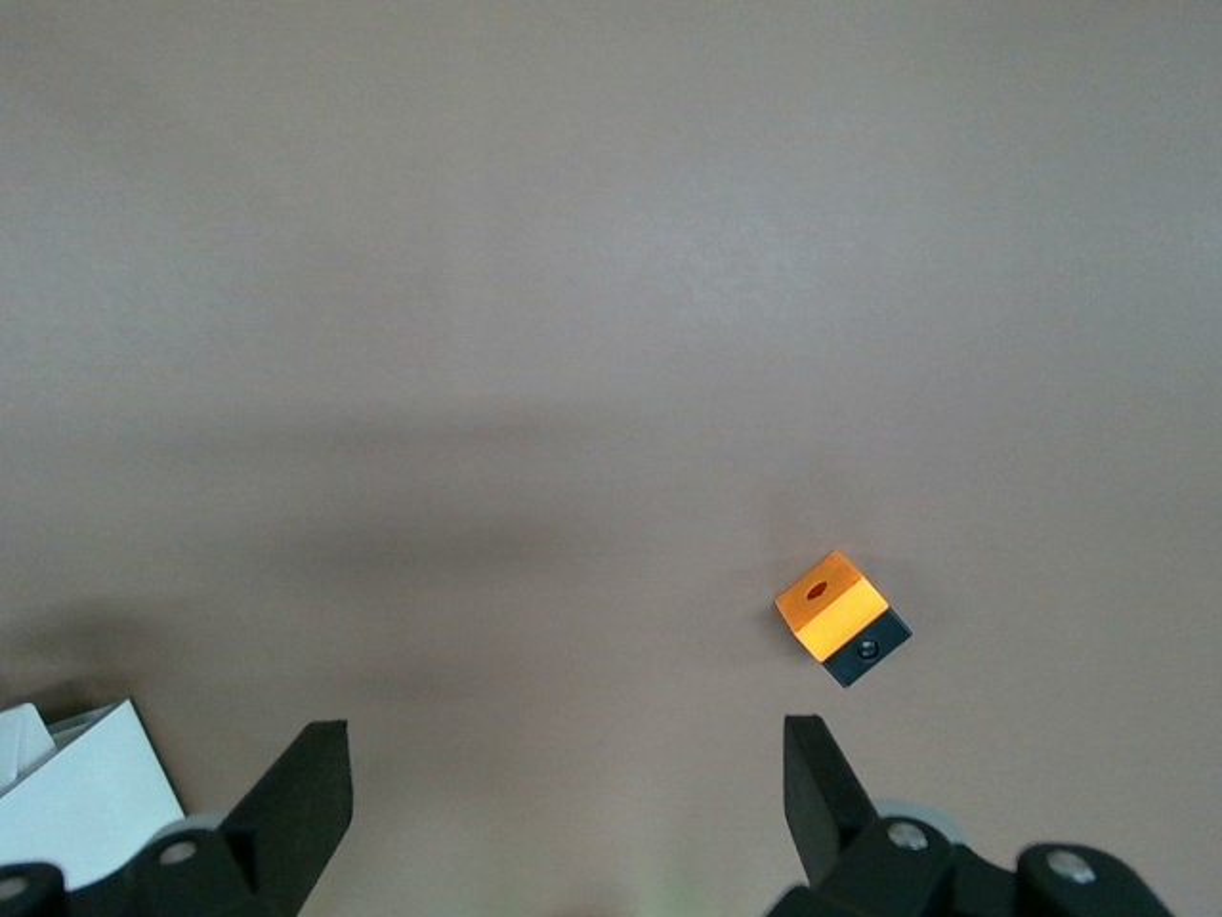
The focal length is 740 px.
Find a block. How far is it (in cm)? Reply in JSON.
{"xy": [833, 610], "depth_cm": 58.1}
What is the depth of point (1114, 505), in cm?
64.6
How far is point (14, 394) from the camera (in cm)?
61.5
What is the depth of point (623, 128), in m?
0.585
